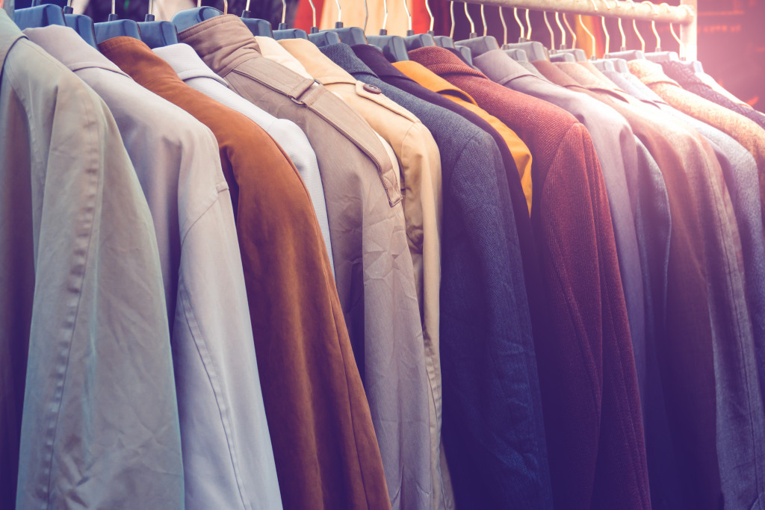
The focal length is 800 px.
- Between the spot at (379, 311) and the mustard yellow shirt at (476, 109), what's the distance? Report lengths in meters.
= 0.41
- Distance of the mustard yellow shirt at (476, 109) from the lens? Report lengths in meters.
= 1.25
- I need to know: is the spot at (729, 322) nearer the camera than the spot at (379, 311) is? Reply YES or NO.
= NO
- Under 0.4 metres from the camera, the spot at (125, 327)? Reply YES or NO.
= NO
